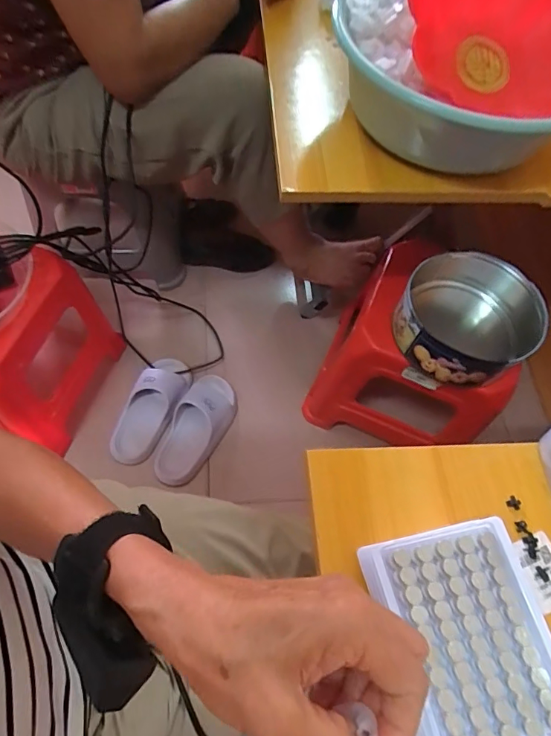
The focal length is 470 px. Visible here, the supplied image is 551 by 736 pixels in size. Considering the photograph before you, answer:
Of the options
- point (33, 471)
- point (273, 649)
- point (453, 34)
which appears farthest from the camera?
point (453, 34)

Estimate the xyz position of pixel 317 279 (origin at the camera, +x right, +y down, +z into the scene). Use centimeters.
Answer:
(8.4, -18.0, 98.5)

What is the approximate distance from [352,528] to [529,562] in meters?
0.133

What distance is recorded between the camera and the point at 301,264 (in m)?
0.960

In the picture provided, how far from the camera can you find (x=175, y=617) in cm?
19.2

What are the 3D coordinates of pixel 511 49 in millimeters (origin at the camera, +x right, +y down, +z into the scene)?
(257, -349, 551)

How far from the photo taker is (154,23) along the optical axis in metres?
0.566

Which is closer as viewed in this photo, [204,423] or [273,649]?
[273,649]

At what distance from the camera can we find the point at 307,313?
3.619 ft

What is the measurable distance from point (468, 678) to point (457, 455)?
15.9 cm

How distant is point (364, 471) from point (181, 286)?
80.4 centimetres

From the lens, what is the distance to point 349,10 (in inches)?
21.51

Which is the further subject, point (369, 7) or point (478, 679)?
point (369, 7)

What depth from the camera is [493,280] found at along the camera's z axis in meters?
0.725

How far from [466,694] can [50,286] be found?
29.22 inches

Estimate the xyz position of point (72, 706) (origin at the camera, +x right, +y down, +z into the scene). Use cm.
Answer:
(-14.2, 23.7, 30.6)

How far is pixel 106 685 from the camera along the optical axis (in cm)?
22.6

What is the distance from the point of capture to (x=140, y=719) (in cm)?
34.0

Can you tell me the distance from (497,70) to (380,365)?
390mm

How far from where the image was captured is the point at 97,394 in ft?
2.962

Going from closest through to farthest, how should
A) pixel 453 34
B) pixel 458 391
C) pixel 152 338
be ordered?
pixel 453 34 → pixel 458 391 → pixel 152 338

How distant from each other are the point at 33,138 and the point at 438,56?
0.518 metres

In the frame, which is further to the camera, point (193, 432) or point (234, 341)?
point (234, 341)
